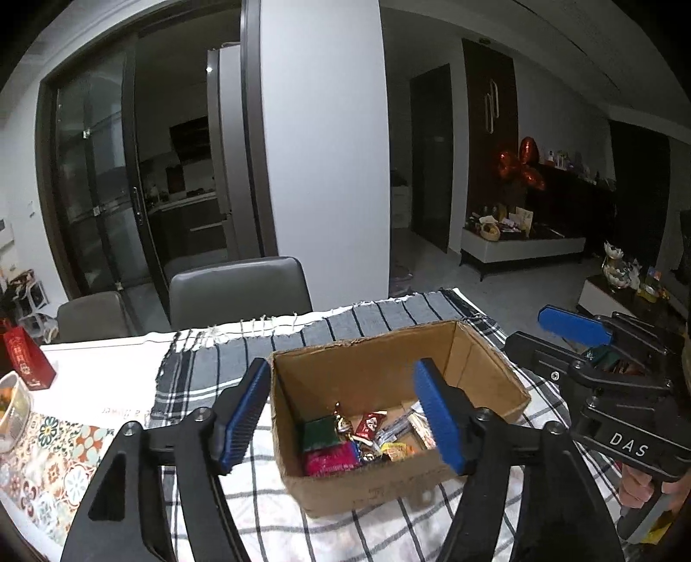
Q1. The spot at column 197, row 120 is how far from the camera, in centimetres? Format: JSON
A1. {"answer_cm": 237.9}

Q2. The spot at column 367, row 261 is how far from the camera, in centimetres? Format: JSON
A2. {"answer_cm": 143.5}

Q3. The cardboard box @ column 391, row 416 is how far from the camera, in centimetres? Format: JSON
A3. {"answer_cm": 35.0}

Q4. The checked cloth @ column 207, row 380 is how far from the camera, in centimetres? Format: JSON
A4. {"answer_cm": 42.7}

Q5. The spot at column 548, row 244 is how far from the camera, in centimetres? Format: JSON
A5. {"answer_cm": 211.7}

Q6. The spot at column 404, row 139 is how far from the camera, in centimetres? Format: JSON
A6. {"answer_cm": 297.9}

